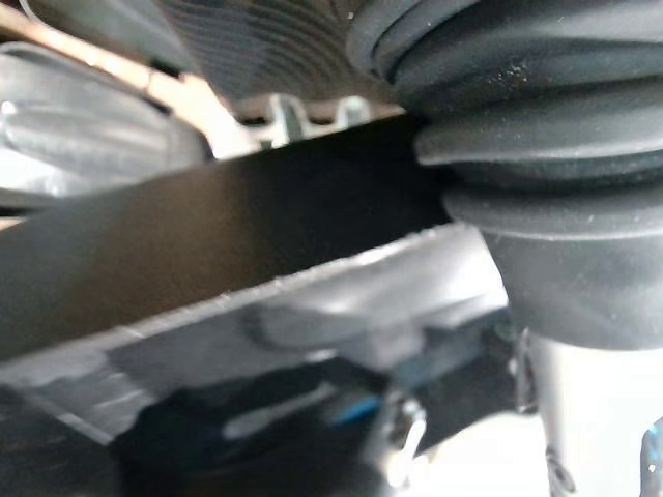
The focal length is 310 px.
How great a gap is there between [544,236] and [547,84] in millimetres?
27

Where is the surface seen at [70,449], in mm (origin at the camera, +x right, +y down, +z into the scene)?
(-102, 72, 116)

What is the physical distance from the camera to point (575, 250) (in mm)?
63

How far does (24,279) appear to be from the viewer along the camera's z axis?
0.079 metres

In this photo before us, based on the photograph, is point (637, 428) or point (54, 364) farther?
point (54, 364)

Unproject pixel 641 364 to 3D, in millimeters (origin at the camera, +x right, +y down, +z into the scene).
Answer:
(66, 23, 69)

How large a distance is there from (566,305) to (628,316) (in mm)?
10

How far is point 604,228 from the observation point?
54 mm

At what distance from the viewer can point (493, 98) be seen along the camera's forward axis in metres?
0.063

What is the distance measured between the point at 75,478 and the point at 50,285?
82 millimetres

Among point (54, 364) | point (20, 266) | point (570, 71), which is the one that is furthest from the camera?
point (54, 364)

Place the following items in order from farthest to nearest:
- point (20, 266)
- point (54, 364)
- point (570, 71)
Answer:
point (54, 364) > point (20, 266) > point (570, 71)

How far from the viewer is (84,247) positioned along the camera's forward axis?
8.9 cm

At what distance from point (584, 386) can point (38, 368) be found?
0.559 feet

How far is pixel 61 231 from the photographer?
0.090m

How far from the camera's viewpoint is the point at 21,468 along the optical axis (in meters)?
0.084

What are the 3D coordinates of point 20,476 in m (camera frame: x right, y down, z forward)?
(-0.088, 0.060, 0.083)

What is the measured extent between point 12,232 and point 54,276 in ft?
0.070

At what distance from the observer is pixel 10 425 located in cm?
8.6

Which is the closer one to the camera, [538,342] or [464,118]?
[464,118]

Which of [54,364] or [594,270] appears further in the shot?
[54,364]

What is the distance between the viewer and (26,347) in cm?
6.7

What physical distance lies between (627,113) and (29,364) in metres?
0.126
